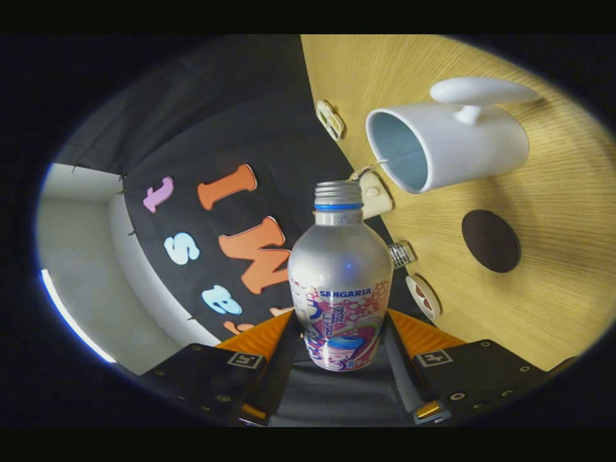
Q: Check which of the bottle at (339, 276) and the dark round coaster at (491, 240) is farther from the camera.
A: The dark round coaster
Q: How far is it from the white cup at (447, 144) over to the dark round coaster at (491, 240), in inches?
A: 6.1 inches
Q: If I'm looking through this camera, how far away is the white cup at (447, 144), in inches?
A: 3.1 inches
